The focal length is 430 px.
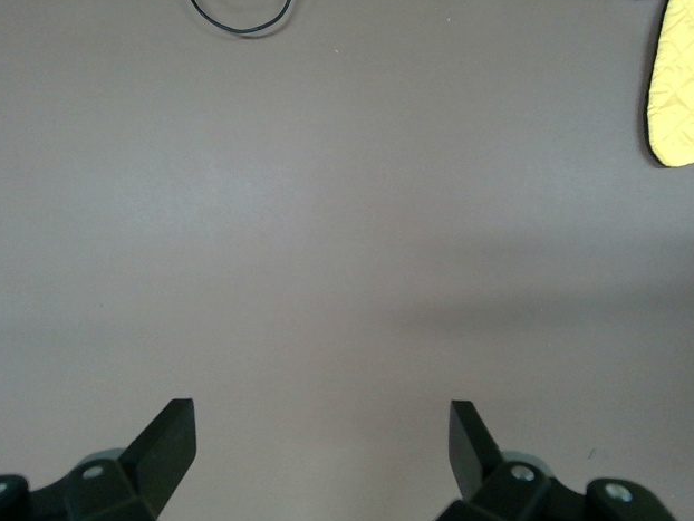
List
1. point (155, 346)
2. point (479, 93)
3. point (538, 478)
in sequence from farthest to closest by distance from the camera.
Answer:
1. point (155, 346)
2. point (479, 93)
3. point (538, 478)

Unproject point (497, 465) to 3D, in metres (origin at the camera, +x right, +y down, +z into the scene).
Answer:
(0.040, 0.055, 0.114)

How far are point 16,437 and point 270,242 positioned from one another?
1.596 ft

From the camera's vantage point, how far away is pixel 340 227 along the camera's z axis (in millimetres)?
606

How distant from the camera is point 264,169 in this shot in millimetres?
601

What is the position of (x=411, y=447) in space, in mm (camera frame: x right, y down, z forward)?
(95, 277, 635)

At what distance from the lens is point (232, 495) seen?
64.8 cm

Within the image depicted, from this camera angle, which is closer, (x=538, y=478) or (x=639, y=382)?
(x=538, y=478)

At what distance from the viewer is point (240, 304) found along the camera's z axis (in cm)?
61.9

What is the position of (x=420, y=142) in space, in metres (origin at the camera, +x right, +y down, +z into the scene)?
(0.101, -0.162, 0.594)

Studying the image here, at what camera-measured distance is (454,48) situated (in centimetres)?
58.2

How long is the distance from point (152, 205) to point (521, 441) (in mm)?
634

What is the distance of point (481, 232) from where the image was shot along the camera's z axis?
604 mm

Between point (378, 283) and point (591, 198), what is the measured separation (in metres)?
0.320

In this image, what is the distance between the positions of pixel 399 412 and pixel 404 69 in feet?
1.585

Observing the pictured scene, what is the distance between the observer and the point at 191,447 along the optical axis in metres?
0.151

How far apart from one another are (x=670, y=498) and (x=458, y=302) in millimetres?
438

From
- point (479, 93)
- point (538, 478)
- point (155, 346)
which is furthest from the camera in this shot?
point (155, 346)

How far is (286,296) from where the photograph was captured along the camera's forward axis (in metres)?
0.616

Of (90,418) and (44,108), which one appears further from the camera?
(90,418)

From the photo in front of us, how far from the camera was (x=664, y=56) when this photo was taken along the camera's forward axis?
1.850 feet

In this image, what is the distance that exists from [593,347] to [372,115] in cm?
45.7

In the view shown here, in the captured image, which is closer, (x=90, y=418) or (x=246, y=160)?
(x=246, y=160)
